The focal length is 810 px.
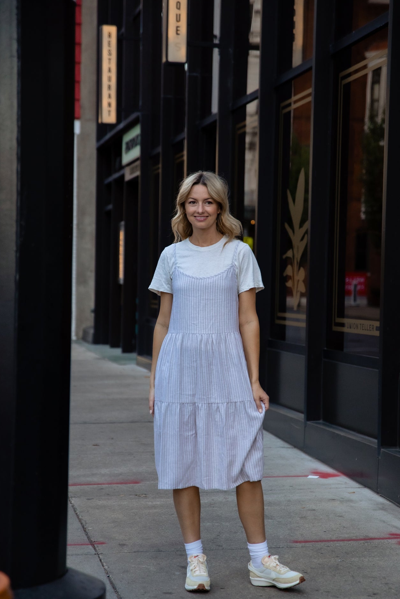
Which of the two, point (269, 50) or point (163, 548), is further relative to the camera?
point (269, 50)

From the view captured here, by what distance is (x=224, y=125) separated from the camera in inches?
385

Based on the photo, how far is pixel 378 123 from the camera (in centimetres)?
661

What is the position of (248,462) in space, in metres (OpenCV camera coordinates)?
(0.23, 0.78, 3.85)

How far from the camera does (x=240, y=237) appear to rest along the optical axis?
4.50 m

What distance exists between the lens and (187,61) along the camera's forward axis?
11.1 meters

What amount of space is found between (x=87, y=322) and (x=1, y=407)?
18742 mm

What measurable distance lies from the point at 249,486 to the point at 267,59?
5.57 meters

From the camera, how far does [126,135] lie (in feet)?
54.7

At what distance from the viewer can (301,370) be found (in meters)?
7.45

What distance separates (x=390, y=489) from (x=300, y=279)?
271 centimetres

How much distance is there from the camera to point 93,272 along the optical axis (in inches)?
831

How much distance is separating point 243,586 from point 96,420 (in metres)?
4.98

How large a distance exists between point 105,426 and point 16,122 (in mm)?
5955

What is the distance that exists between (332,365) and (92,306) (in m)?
15.0

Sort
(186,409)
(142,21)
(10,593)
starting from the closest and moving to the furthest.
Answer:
(10,593), (186,409), (142,21)

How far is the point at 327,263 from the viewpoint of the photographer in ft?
23.0

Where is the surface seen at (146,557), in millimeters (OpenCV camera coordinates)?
(-290, 1388, 4325)

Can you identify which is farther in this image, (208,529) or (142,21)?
(142,21)

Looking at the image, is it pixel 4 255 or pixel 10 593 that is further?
pixel 4 255

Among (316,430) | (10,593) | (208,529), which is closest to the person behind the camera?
(10,593)

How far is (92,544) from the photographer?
451 centimetres

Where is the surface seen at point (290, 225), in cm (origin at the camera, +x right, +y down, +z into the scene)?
(89, -72, 793)
